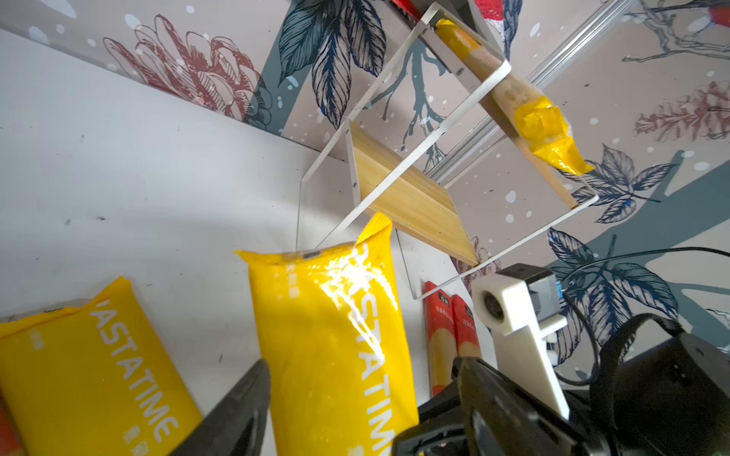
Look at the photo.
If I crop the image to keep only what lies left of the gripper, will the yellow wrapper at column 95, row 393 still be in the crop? yes
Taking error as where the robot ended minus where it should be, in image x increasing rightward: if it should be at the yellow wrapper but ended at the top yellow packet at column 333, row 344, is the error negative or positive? positive
